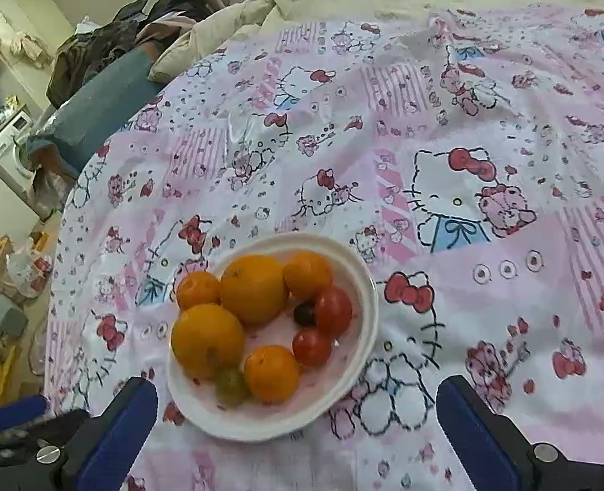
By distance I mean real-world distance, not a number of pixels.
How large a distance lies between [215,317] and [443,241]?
0.20m

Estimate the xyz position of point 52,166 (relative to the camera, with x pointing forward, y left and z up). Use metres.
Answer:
(0.477, 0.414, 0.144)

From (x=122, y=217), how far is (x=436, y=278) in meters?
0.45

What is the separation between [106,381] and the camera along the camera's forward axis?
0.31 meters

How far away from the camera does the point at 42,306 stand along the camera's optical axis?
1.48 m

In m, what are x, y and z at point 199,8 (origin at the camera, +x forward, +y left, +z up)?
(1.042, 0.362, 0.871)

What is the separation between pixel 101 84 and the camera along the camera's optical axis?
0.59 m

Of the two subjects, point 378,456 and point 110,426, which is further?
point 378,456

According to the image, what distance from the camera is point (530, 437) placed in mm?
169

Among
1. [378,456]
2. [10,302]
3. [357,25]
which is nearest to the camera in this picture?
[378,456]

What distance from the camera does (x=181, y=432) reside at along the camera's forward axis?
263 millimetres

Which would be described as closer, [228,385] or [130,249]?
[228,385]

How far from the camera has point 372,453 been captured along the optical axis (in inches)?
7.87

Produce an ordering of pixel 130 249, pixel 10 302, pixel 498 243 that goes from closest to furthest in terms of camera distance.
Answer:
pixel 498 243, pixel 130 249, pixel 10 302

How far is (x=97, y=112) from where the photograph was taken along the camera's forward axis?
54.8 cm

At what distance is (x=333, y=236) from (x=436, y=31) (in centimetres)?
36.9

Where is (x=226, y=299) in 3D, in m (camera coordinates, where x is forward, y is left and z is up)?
(0.299, 0.065, -0.046)

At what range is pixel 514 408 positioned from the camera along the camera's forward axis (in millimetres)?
191

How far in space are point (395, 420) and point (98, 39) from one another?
1.04 meters

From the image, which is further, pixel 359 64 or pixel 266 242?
pixel 359 64

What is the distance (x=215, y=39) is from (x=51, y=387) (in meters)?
0.85

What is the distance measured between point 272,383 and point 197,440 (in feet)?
0.30

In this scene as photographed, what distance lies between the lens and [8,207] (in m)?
1.92
